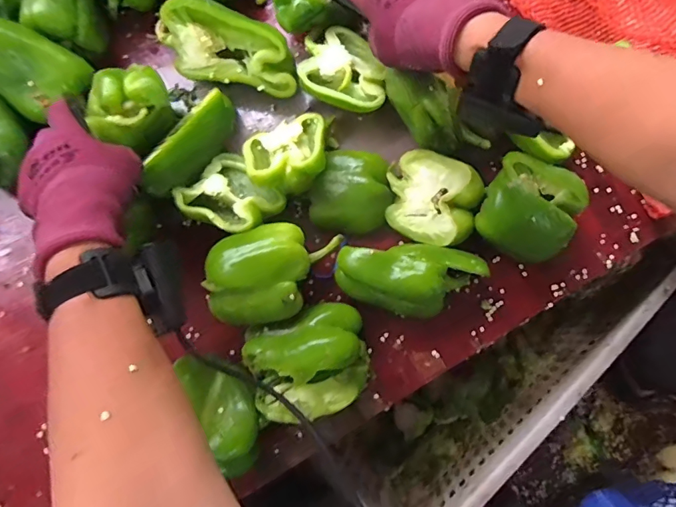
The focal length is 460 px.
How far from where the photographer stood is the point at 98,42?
52.6 cm

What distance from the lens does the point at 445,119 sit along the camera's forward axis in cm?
41.5

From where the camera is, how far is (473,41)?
0.300 meters

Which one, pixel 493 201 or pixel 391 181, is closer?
pixel 493 201

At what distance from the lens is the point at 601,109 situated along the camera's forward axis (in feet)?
0.854

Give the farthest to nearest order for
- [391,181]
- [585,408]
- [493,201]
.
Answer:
[585,408]
[391,181]
[493,201]

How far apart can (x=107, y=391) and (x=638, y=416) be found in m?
0.804

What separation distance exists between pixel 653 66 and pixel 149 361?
1.161 feet

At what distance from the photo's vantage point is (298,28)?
498mm

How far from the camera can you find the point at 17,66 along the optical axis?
477 mm

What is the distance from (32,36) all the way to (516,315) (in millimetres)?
555

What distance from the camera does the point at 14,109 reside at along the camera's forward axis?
507 mm

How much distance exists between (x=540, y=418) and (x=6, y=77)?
661 millimetres

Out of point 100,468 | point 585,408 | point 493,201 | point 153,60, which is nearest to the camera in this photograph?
point 100,468

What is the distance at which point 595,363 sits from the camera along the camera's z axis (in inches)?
19.08

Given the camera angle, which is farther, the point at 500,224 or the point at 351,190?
the point at 351,190

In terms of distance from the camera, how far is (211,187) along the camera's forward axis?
469mm

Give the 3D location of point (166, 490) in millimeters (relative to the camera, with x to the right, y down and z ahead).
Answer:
(-89, 125, 265)

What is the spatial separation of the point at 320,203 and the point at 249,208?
0.218 ft

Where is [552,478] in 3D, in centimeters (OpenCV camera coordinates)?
(35.3, 36.7, 74.5)

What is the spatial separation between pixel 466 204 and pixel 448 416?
1.044ft

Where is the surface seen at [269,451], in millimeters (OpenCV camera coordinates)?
(-61, 183, 451)

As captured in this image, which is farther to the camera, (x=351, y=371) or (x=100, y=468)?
(x=351, y=371)
